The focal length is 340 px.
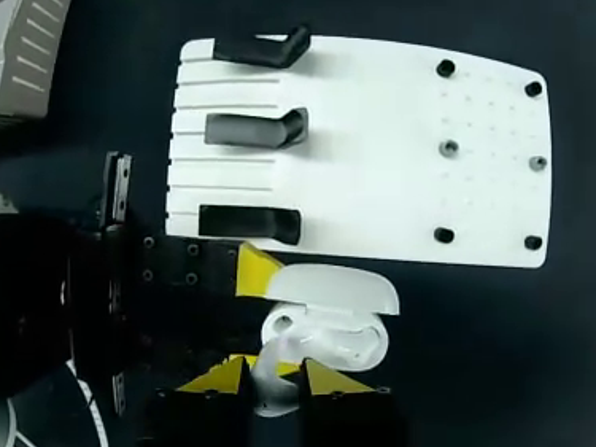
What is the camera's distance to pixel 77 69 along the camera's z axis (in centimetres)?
24.6

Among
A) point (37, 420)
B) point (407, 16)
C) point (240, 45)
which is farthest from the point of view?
point (37, 420)

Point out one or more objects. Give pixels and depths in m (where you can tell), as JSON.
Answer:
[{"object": "small white earbud", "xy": [272, 384]}, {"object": "white plastic board", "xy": [396, 153], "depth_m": 0.221}]

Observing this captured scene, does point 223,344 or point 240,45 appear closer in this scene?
point 223,344

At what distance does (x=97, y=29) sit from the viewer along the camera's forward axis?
0.24 m

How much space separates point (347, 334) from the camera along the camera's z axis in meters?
0.12

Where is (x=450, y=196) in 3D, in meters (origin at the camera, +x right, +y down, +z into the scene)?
(0.108, -0.020, 0.220)

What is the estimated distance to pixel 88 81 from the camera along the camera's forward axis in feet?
0.81

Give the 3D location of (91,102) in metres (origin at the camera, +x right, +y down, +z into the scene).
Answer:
(-0.183, -0.111, 0.246)

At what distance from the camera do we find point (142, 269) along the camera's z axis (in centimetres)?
13.5

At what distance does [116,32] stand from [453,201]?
32.0 cm

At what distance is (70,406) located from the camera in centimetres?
27.2

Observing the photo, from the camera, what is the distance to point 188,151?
0.23 metres

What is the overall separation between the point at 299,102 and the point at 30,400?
1.504ft

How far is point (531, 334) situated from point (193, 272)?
27.5cm

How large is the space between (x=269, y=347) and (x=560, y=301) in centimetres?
26.4

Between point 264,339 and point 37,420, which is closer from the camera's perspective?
point 264,339

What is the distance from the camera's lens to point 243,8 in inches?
9.09
